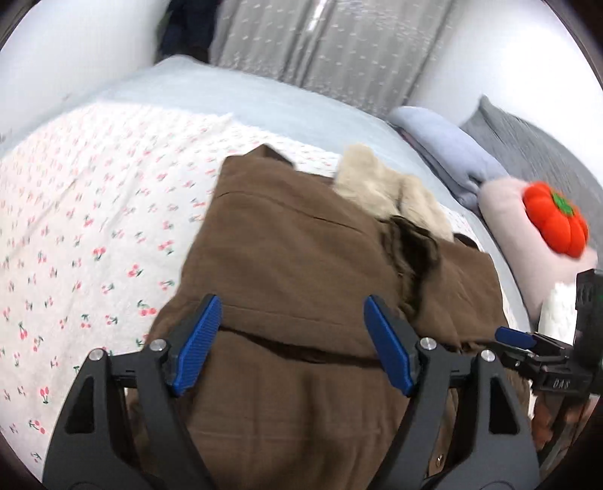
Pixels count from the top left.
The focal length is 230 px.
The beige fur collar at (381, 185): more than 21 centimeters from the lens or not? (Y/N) Y
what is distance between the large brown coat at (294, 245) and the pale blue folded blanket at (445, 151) About 91.8 centimeters, straight-line.
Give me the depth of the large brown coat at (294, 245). 20.3 centimeters.
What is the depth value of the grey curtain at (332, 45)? That's 151.0 centimeters.
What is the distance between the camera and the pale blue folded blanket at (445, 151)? It's about 75.6 centimeters away.
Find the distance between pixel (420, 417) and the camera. 4.1 centimeters.
